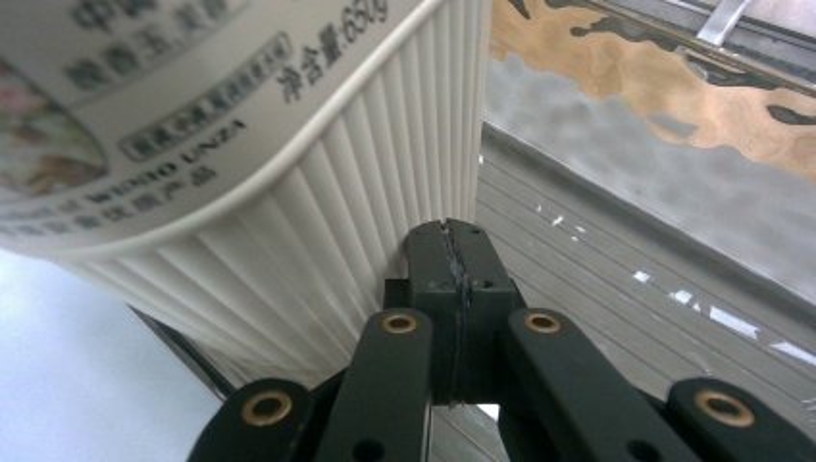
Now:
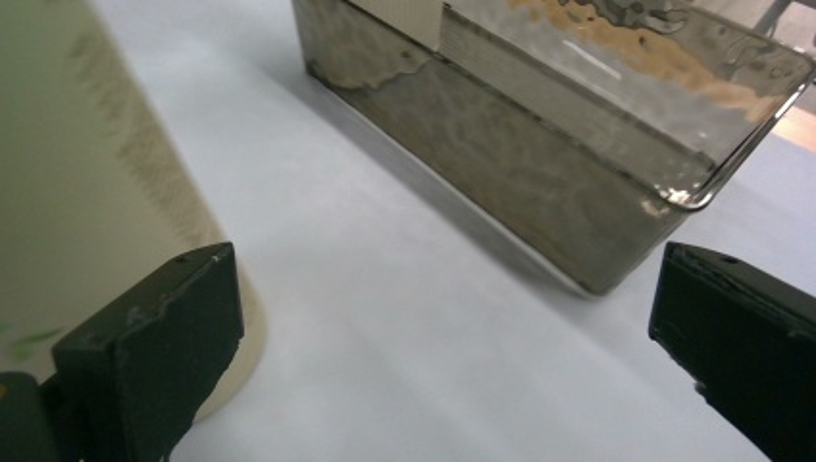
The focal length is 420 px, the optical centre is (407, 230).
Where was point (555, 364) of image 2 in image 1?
out of view
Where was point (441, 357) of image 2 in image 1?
out of view
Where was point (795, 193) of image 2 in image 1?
out of view
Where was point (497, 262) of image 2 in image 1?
out of view
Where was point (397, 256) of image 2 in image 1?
out of view
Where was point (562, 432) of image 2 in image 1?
out of view
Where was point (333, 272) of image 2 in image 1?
out of view
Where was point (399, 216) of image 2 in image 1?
out of view
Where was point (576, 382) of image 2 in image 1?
out of view
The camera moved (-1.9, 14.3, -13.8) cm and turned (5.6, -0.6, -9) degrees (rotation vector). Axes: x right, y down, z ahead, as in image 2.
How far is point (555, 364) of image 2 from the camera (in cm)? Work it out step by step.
Same point in image 1: out of view, so can't triangulate
Depth ≈ 19.6 cm
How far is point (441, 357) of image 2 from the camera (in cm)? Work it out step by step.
Same point in image 1: out of view, so can't triangulate
Depth ≈ 19.6 cm
